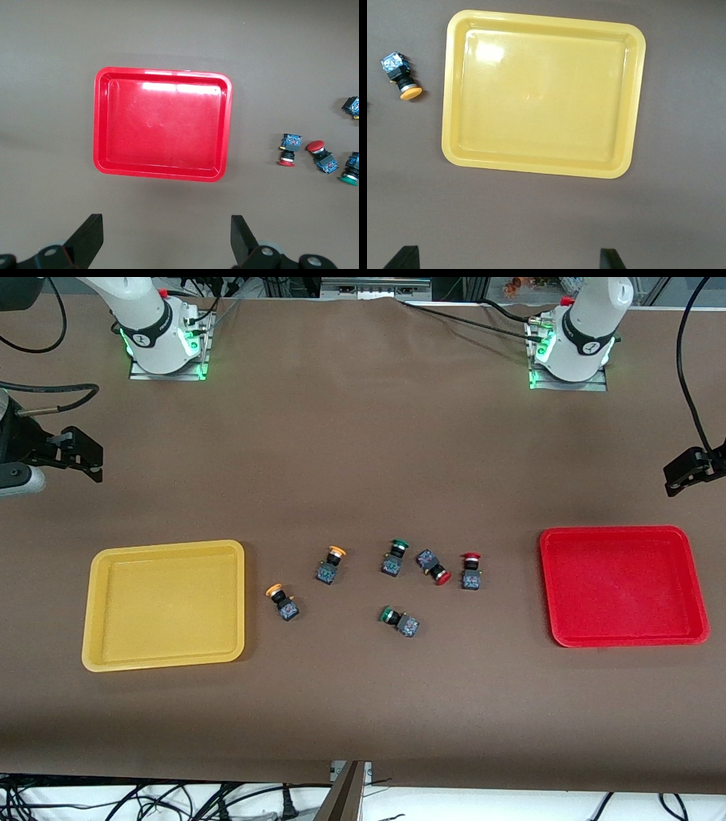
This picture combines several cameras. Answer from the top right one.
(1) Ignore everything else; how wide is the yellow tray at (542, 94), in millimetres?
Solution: It's about 336 millimetres across.
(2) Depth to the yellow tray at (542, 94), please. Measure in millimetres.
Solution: Looks like 551 millimetres.
